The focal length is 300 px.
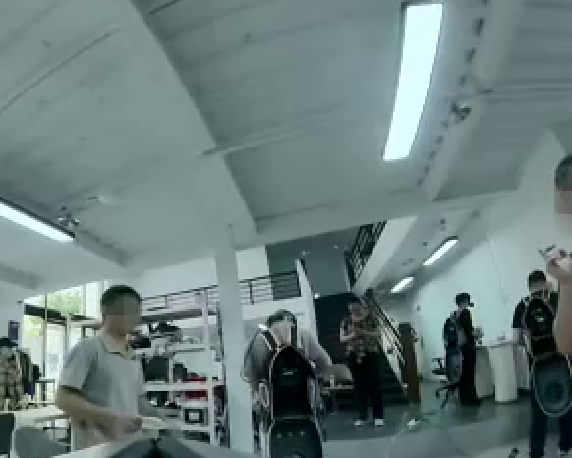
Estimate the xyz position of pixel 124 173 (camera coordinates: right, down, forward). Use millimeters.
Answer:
(-1307, -524, 2297)

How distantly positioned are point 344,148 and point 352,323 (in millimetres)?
2090

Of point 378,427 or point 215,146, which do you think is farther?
point 378,427

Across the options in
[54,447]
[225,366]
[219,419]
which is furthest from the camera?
[225,366]

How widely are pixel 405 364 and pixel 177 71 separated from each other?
14.562 feet

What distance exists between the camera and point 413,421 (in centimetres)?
306.4

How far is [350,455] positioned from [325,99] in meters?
3.095

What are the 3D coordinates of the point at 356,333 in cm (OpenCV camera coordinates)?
(91.5, 122.0, 370.7)

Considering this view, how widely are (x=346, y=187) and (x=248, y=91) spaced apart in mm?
1709

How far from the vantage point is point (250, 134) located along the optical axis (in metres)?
2.365

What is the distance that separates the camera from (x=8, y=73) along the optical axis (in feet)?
3.875

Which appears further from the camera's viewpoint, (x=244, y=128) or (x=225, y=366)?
(x=225, y=366)

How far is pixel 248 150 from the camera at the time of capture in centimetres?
252.8

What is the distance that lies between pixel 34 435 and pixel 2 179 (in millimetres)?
2151

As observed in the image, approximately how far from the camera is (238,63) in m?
1.798

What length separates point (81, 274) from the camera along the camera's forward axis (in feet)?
11.393

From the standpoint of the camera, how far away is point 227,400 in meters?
2.761

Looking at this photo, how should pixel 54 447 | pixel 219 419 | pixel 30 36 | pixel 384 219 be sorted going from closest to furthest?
pixel 30 36, pixel 54 447, pixel 219 419, pixel 384 219

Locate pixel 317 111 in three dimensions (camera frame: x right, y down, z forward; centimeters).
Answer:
(26.1, -86.3, 233.1)

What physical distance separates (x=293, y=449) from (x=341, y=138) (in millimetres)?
2329

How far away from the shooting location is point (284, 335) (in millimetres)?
1878

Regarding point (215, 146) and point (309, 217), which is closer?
point (215, 146)

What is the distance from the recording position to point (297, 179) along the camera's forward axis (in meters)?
3.076
